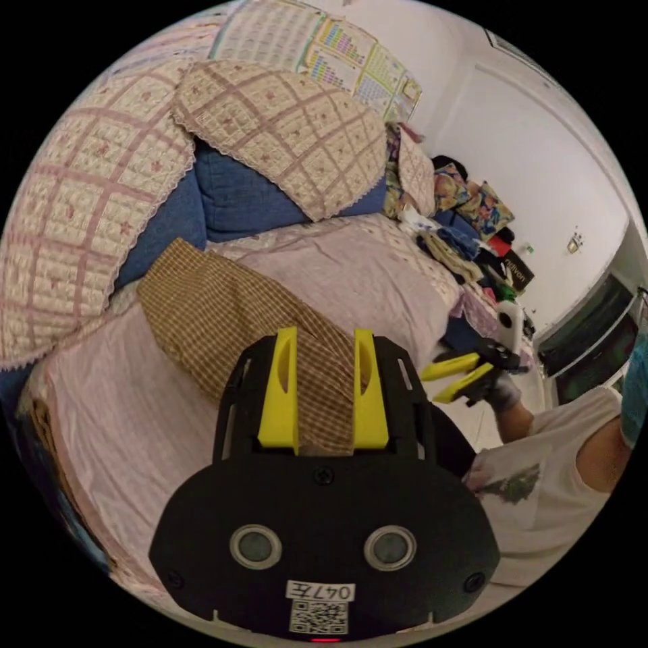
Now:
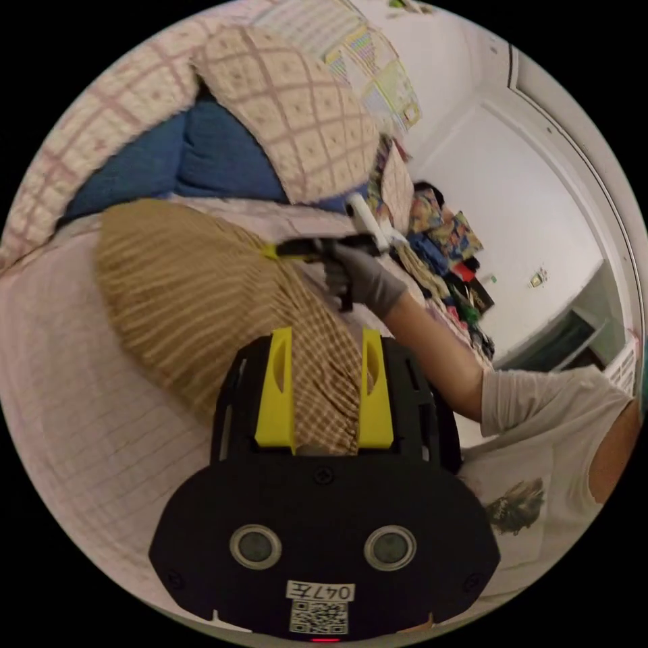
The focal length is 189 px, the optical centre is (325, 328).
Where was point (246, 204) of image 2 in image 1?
[274, 236]
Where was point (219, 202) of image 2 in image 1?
[250, 240]
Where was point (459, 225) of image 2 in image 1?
[486, 197]
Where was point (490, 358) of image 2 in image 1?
[530, 337]
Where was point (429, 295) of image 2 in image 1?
[463, 281]
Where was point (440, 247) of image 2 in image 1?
[471, 222]
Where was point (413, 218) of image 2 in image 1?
[439, 197]
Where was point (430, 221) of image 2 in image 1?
[457, 196]
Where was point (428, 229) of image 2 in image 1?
[456, 205]
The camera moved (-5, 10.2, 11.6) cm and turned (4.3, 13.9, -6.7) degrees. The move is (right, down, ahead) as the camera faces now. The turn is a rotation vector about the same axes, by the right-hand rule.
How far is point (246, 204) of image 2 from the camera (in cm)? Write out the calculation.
Same point in image 1: (274, 236)
Lens distortion: too large to triangulate
Estimated depth ≈ 63.5 cm
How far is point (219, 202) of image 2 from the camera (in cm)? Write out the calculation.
Same point in image 1: (250, 240)
Lens distortion: too large to triangulate
Estimated depth ≈ 54.9 cm
